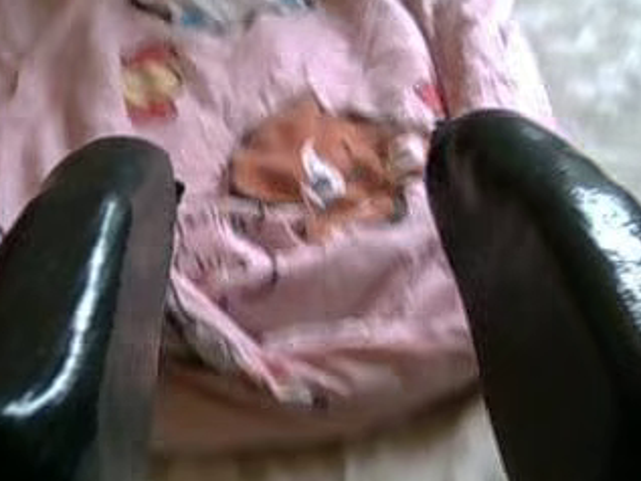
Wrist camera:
Tell me the distance between the camera and the spot at pixel (609, 221). Answer in centimetres. Just the number.
7.0
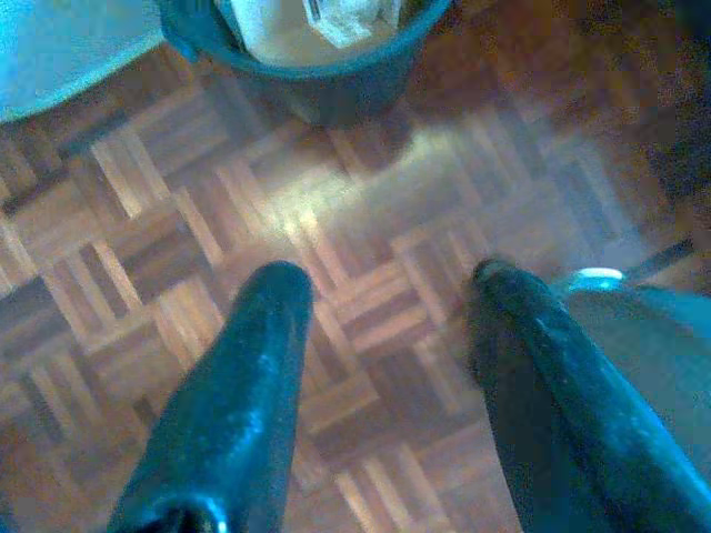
Tell me the distance between the camera and the spot at pixel (242, 247). Answer in centimetres. Just the number.
63.6
